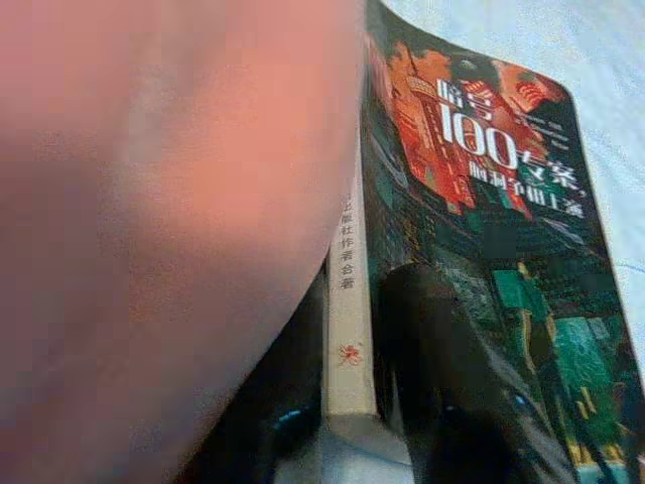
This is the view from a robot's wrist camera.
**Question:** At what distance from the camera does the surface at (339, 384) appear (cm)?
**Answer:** 7.2 cm

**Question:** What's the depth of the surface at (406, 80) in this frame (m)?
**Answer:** 0.172 m

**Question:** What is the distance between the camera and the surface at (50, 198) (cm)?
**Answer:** 9.5 cm

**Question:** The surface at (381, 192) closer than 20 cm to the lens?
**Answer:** yes

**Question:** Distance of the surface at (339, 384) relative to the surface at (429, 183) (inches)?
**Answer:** 3.9 in

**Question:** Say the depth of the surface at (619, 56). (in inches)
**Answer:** 10.4 in

